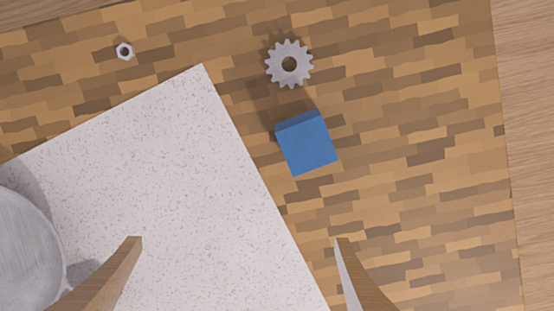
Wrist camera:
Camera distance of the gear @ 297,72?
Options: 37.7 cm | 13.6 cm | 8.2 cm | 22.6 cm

37.7 cm

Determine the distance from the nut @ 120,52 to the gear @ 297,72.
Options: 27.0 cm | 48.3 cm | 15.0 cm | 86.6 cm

15.0 cm

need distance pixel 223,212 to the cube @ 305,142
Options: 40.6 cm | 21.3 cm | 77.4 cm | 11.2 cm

11.2 cm

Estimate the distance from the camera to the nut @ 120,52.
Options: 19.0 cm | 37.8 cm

37.8 cm

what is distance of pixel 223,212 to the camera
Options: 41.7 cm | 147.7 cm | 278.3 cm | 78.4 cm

41.7 cm

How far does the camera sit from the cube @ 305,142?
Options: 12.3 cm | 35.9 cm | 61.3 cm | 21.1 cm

35.9 cm

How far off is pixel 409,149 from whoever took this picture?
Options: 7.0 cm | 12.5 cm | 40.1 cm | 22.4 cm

40.1 cm

